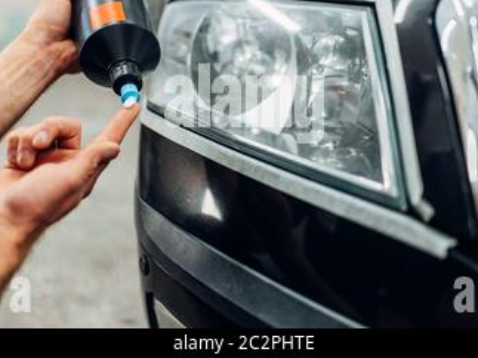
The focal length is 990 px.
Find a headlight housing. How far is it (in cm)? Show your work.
Position in the image: (281, 83)
Edges: (160, 30), (391, 139)
Apparent span = √((391 - 160)² + (139 - 30)²) = 255 px
Real span ≈ 38.0 cm
Depth = focal length · real span / apparent span = 990 · 38.0 / 255 = 147.5 cm
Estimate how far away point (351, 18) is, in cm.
141.0
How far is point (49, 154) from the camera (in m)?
1.473
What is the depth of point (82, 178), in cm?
133.4
